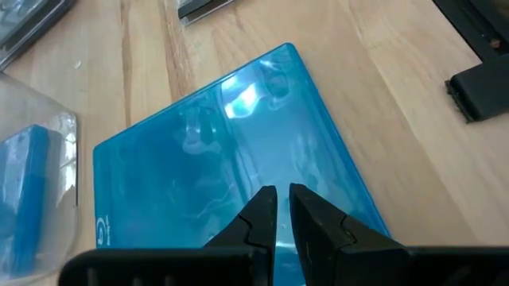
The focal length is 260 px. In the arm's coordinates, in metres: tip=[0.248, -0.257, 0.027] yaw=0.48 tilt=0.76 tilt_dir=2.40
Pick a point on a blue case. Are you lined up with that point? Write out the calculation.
Blue case: pixel (246, 136)
Going straight down, the gripper lands at: (295, 202)
Gap right in the picture ~ -0.026 m
Gap up in the picture ~ 0.038 m
Picture right, in the arm's axes = (cos(yaw), sin(yaw)) = (cos(0.48), sin(0.48)) = (0.887, 0.462)
Picture up, in the arm's axes = (-sin(yaw), cos(yaw)) = (-0.462, 0.887)
Move = gap right * picture right + gap up * picture up = -0.026 * (0.887, 0.462) + 0.038 * (-0.462, 0.887) = (-0.041, 0.022) m
Goal = tip + move = (0.248, -0.257) + (-0.041, 0.022) = (0.207, -0.235) m
Length of the move = sqrt((-0.041)**2 + 0.022**2) = 0.047 m
Lined up (within 0.02 m)? 0.047 >= 0.02, so no
